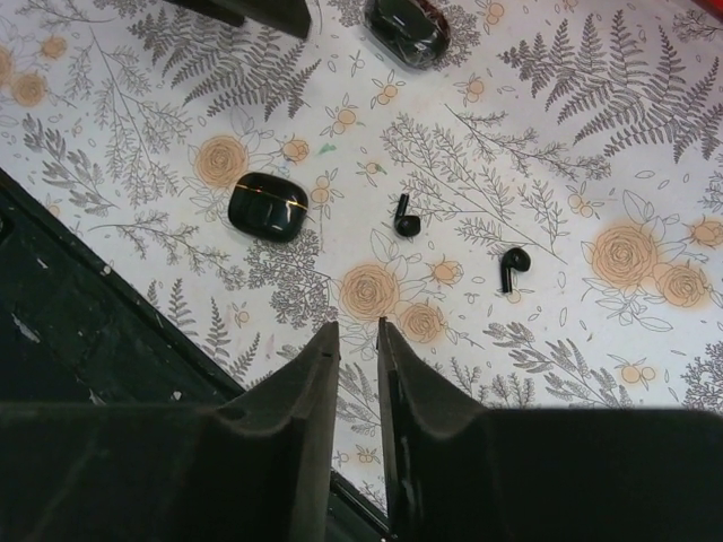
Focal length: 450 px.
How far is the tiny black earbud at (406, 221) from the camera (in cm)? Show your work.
Physical size ≈ 2.4 cm
Edges: (397, 204), (413, 235)
Size in pixels = √((413 - 397)² + (235 - 204)²) = 35 px
Depth = focal length · physical size / size in pixels = 450 · 2.4 / 35 = 30.9 cm
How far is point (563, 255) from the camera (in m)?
0.297
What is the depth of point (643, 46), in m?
0.304
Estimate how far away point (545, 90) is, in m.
0.309
